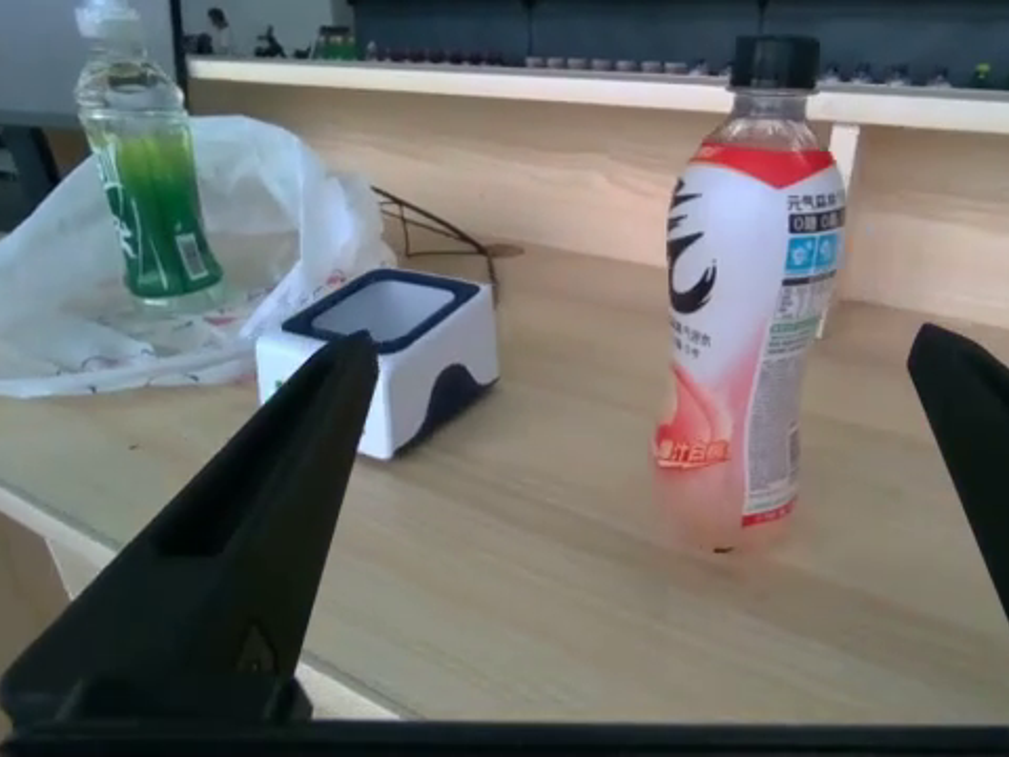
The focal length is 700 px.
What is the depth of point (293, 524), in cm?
8.8
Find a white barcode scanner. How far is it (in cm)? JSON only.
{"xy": [421, 312], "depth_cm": 40.7}
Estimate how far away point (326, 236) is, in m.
0.54
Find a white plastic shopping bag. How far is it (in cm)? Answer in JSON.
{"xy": [43, 333], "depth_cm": 49.8}
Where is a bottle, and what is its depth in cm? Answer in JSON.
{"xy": [757, 198], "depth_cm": 23.0}
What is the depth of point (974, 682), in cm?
25.5
